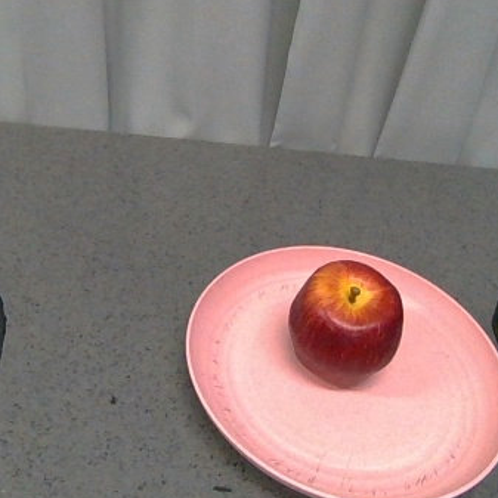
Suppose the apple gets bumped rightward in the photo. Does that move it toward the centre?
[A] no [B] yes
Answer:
[A]
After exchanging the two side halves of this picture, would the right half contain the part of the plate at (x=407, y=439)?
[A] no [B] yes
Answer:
[A]
